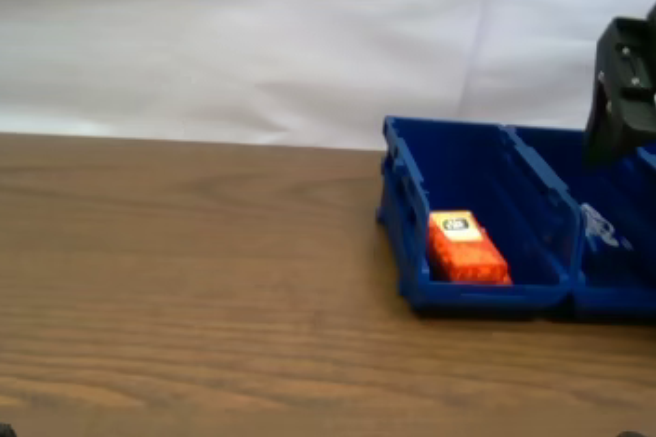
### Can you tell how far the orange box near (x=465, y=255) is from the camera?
It's roughly 38 centimeters from the lens.

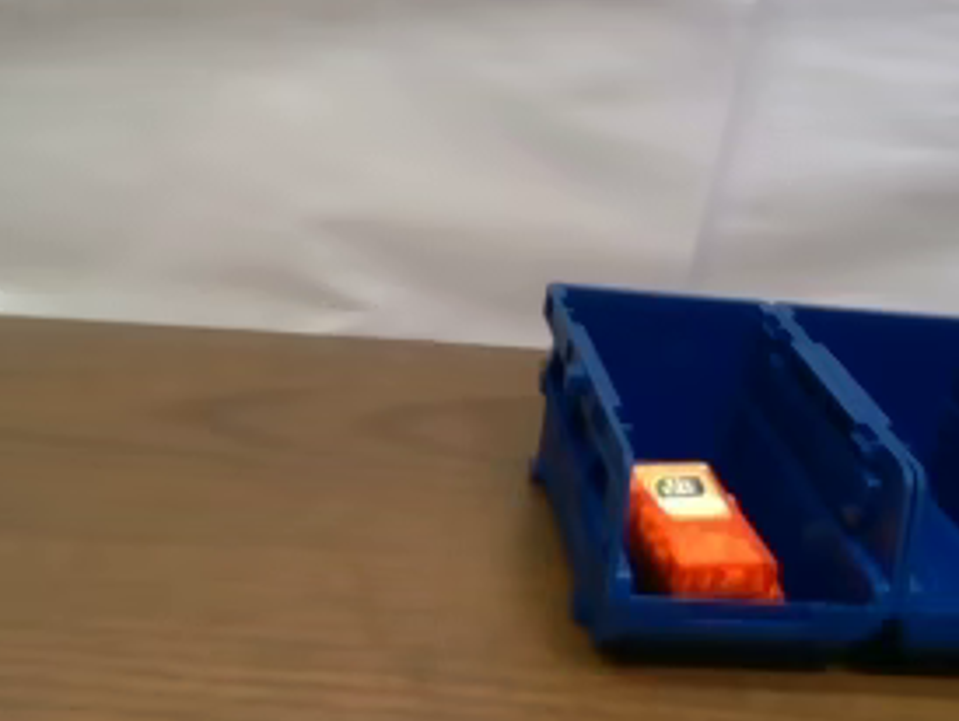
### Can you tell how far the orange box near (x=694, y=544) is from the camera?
It's roughly 38 centimeters from the lens.

